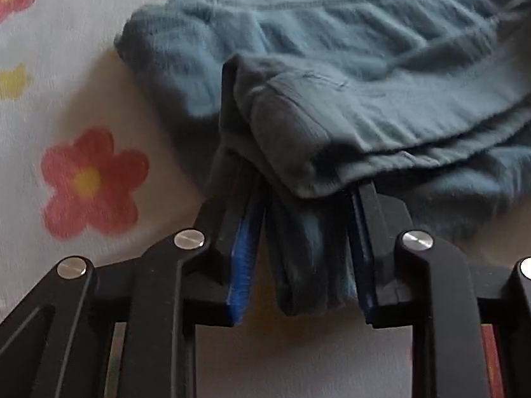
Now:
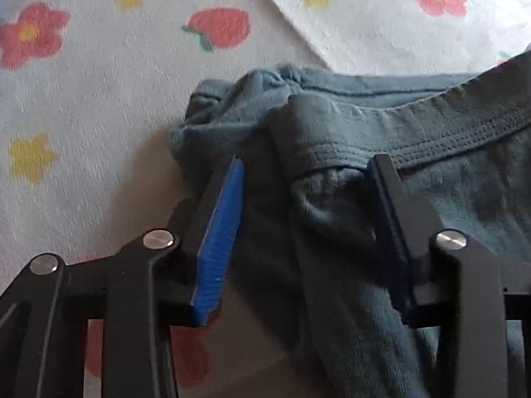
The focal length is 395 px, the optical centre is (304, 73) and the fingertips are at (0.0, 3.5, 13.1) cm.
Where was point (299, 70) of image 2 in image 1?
out of view
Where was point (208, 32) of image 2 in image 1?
out of view
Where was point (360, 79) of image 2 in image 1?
out of view
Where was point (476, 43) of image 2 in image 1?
out of view
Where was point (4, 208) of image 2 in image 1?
out of view
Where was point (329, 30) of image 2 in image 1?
out of view
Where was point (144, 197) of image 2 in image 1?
[100, 93]
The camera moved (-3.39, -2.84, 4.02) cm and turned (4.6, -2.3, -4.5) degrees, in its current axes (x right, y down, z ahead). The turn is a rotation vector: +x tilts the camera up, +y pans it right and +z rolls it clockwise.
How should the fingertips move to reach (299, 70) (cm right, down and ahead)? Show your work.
In image 1: out of view, so can't triangulate
Depth ≈ 16.7 cm
Right of the camera = (x - centre x) · depth / focal length = (299 - 304) · 16.7 / 395 = -0.2 cm
Down from the camera = (y - centre y) · depth / focal length = (70 - 73) · 16.7 / 395 = -0.1 cm
From the fingertips = (right, down, depth) - fingertips = (-0.2, -0.1, 16.7) - (0.0, 3.5, 13.1) = (-0.2, -3.6, 3.6) cm
Between the fingers? no
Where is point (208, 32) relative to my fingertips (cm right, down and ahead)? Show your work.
In image 1: out of view, so can't triangulate
Depth ≈ 19.1 cm
Right of the camera = (x - centre x) · depth / focal length = (208 - 304) · 19.1 / 395 = -4.6 cm
Down from the camera = (y - centre y) · depth / focal length = (32 - 73) · 19.1 / 395 = -2.0 cm
From the fingertips = (right, down, depth) - fingertips = (-4.6, -2.0, 19.1) - (0.0, 3.5, 13.1) = (-4.6, -5.5, 6.0) cm
Between the fingers? no
